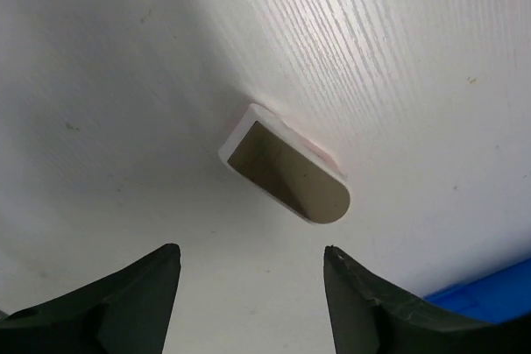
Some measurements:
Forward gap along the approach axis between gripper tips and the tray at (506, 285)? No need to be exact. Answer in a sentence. The forward offset of the tray at (506, 285) from the gripper's fingertips along the gripper's pointing direction is 4 cm.
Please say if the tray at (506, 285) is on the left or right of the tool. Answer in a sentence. In this image, the tray at (506, 285) sits on the gripper's right.
